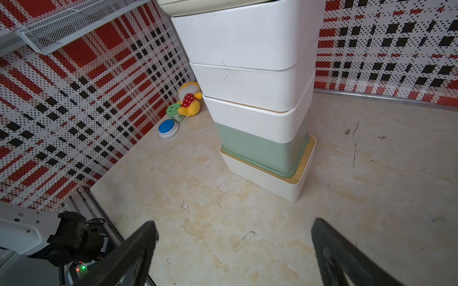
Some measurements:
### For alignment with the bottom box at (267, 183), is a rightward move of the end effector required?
Yes.

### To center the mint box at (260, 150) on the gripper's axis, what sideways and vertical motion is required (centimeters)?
5.7 centimeters to the right; 7.2 centimeters down.

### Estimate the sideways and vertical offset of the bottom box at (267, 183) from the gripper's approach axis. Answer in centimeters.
8.6 centimeters to the right; 16.9 centimeters down.

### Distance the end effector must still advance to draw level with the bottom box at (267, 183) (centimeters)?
Approximately 24.0 centimeters.

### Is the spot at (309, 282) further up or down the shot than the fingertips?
Down.

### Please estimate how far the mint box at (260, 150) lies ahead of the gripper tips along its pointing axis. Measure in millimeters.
Approximately 216 millimeters.

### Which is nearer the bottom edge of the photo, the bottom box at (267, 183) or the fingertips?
The fingertips.

